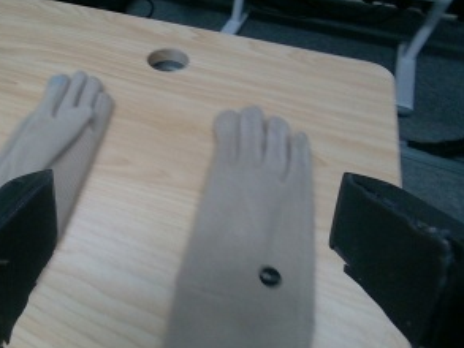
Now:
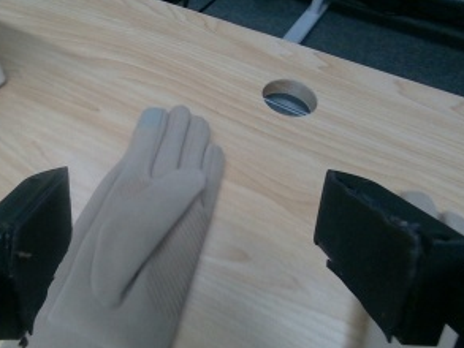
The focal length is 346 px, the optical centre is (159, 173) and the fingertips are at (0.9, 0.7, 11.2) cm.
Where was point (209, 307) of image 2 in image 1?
[99, 195]
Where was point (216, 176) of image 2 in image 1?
[105, 113]
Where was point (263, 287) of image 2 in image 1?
[139, 178]
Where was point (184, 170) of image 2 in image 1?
[77, 108]
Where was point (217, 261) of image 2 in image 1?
[106, 167]
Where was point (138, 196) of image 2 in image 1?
[43, 129]
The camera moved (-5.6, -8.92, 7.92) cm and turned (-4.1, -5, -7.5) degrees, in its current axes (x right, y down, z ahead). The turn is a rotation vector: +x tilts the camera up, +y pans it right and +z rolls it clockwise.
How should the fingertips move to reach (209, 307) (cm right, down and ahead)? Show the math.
Match in image 1: (99, 195)
Lens distortion: small
Without the rotation = (99, 195) rotated by (4.1, 5, 7.5) degrees = (129, 164)
Disparity in y = 164 − 307 = -143 px
Pixels from centre = 164 − 173 = -9 px
Depth = (focal length × move down − pixels from centre × move ahead) / disparity = (346 × (-8.92) − (-9) × 7.92) / (-143) = (-3086.32 − (-71.28)) / (-143) = -3015.04 / (-143) = 21.1 cm
Right of the camera = (x − centre x) × depth / focal length = (209 − 159) × 21.1 / 346 = 3.0 cm
Down from the camera = (y − centre y) × depth / focal length = (307 − 173) × 21.1 / 346 = 8.2 cm
Offset = (right, down, depth) − fingertips = (3.0, 8.2, 21.1) − (0.9, 0.7, 11.2) = (2.1, 7.5, 9.9) cm
Between the fingers? no
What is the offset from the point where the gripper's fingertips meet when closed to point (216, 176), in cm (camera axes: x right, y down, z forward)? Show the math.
Match in image 1: (105, 113)
Lens distortion: small
Without the rotation = (105, 113) rotated by (4.1, 5, 7.5) degrees = (145, 83)
Disparity in y = 83 − 176 = -93 px
Pixels from centre = 83 − 173 = -90 px
Depth = (focal length × move down − pixels from centre × move ahead) / disparity = (346 × (-8.92) − (-90) × 7.92) / (-93) = (-3086.32 − (-712.8)) / (-93) = -2373.52 / (-93) = 25.5 cm
Right of the camera = (x − centre x) × depth / focal length = (216 − 159) × 25.5 / 346 = 4.2 cm
Down from the camera = (y − centre y) × depth / focal length = (176 − 173) × 25.5 / 346 = 0.2 cm
Offset = (right, down, depth) − fingertips = (4.2, 0.2, 25.5) − (0.9, 0.7, 11.2) = (3.3, -0.5, 14.3) cm
Between the fingers? no
